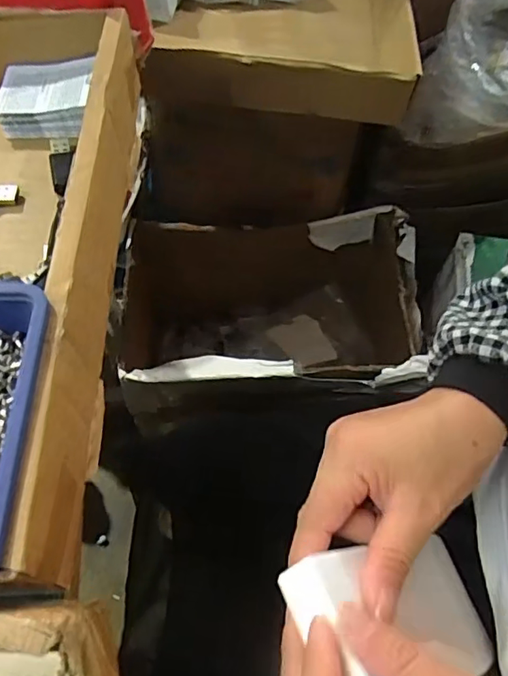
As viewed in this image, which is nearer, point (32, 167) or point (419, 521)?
point (419, 521)

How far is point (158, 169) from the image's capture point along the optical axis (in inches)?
32.36

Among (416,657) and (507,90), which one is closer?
(416,657)

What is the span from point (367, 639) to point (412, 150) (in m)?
0.67

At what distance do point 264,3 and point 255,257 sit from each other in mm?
378

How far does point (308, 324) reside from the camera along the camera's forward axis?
89.5cm

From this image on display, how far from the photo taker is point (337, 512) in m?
0.25

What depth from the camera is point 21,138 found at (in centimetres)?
35.1

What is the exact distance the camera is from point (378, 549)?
0.777 feet

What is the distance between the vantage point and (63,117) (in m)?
0.34

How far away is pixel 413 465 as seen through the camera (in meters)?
0.25

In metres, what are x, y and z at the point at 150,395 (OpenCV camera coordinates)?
(-0.146, 0.082, 0.715)

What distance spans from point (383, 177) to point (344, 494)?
65.8 cm

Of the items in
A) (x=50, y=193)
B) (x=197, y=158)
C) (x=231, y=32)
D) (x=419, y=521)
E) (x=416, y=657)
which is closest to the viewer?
(x=416, y=657)

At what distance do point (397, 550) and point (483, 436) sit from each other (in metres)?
0.07

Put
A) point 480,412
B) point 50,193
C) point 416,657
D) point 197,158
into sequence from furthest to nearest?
1. point 197,158
2. point 50,193
3. point 480,412
4. point 416,657

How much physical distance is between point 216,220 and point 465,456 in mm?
762

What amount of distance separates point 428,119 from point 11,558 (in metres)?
0.81

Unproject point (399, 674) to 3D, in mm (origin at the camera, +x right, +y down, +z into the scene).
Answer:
(52, 124, 191)

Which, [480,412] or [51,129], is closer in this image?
[480,412]

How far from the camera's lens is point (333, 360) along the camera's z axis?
91.7cm

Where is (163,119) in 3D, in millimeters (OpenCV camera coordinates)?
(-131, -302, 742)

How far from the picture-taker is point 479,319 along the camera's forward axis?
31.4 cm
